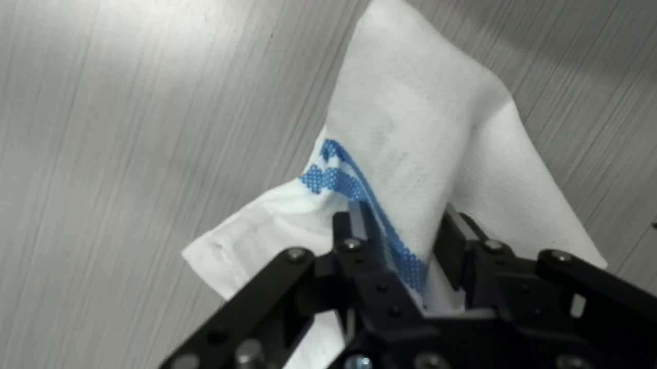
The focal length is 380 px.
Point (x=525, y=330) vs point (x=430, y=114), which is nearer the lens?
Point (x=525, y=330) sits closer.

Point (x=514, y=93) vs point (x=210, y=291), which is nearer the lens?
Point (x=514, y=93) sits closer.

How far are point (x=475, y=57) and point (x=525, y=330) from each other? Answer in centimeters.
Straight line: 12.1 cm.

